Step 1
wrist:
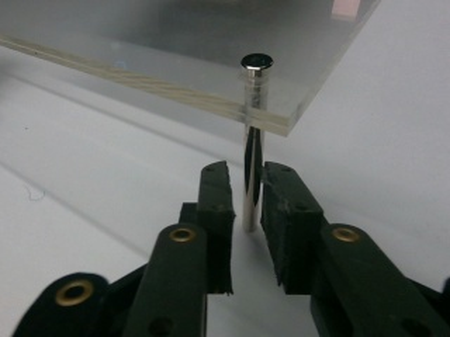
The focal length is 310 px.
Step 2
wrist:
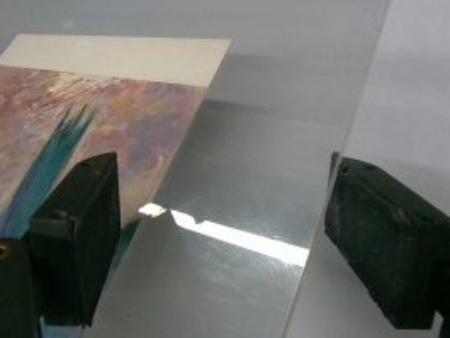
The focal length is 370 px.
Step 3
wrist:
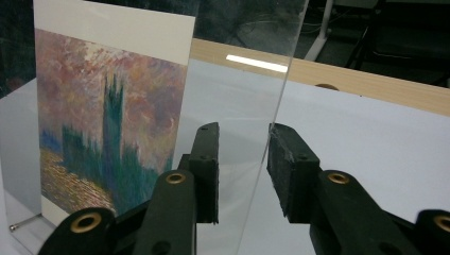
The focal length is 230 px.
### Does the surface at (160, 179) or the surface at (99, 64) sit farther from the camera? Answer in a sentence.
The surface at (99, 64) sits farther back.

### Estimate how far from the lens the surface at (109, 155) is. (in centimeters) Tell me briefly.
Looks like 15.9 cm.

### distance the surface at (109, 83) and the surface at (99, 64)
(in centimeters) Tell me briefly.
Estimated: 1.4 cm.

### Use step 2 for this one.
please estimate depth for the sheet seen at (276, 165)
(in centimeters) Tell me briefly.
Estimated at 12.4 cm.

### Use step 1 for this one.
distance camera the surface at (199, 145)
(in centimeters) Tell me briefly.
Depth: 15.4 cm.

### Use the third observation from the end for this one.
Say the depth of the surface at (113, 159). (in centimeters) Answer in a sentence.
It's 15.7 cm away.

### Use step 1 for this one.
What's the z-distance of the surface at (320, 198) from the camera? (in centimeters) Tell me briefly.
Close to 12.7 cm.

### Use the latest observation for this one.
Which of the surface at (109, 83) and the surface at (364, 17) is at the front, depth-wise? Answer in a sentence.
That's the surface at (109, 83).

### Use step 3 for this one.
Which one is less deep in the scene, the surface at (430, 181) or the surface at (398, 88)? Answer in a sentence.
The nearer one is the surface at (430, 181).

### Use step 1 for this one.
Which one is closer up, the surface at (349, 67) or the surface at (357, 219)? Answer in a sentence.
It looks like the surface at (357, 219) is nearer.

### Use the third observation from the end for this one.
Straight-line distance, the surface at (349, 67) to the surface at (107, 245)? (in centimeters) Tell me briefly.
Roughly 15.3 cm in a straight line.

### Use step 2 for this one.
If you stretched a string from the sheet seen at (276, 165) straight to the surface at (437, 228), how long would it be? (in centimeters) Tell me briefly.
About 6.0 cm.

